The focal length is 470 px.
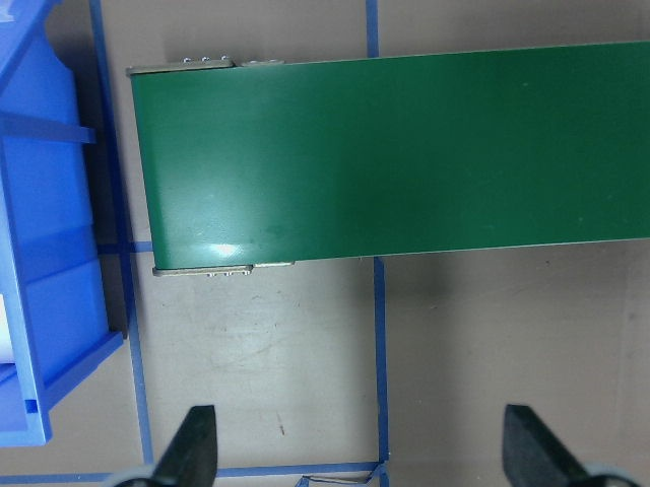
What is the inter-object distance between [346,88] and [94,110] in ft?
0.765

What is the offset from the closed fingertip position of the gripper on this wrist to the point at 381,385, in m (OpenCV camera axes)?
(0.041, 0.081, 0.306)

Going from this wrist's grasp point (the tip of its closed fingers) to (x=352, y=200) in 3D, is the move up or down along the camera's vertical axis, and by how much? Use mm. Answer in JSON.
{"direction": "up", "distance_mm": 93}

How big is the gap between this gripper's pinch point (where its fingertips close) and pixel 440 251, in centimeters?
23.1

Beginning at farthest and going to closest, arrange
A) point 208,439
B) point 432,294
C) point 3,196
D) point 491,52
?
1. point 432,294
2. point 491,52
3. point 3,196
4. point 208,439

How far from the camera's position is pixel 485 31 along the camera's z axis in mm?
412

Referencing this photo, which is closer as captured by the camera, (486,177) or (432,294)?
(486,177)

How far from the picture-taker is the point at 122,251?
443 mm

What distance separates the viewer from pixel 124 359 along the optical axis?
18.16 inches

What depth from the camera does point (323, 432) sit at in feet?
1.559

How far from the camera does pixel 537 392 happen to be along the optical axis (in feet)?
1.537

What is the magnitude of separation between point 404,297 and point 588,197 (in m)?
0.178

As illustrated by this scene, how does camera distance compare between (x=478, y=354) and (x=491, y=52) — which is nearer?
(x=491, y=52)

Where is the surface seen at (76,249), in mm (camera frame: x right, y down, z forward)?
(-214, 3, 400)

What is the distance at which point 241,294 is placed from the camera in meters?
0.451

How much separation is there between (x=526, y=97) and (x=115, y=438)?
49.2cm

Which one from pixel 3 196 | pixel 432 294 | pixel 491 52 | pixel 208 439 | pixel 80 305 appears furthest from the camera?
pixel 432 294

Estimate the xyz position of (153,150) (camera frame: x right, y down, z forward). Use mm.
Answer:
(-133, -73, 361)

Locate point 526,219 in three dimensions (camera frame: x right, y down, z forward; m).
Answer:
(0.156, -0.020, 0.369)

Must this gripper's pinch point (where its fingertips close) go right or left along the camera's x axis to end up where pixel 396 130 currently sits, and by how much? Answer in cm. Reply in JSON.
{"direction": "right", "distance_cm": 4.0}

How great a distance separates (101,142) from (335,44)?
0.229 meters

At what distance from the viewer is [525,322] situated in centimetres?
45.6

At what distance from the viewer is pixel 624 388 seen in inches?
18.44

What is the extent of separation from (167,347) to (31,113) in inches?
9.31

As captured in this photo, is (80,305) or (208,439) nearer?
(208,439)

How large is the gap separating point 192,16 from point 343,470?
45.6 cm

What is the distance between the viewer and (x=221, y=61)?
1.146ft
